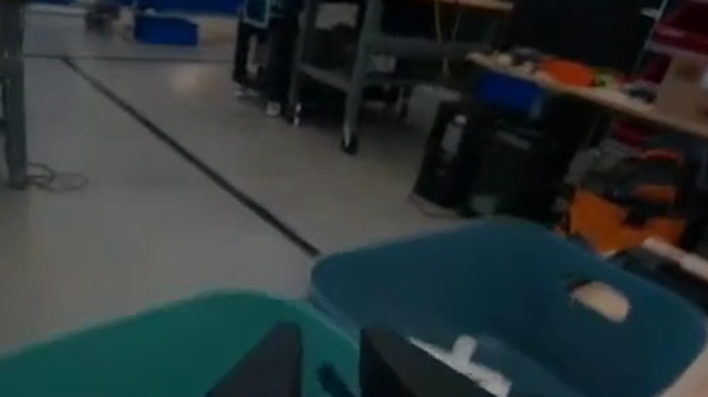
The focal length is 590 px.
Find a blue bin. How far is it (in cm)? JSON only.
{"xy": [478, 278], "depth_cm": 53.2}
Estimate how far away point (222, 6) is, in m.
6.21
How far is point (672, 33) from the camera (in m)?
3.71
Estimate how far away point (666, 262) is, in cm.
77.0
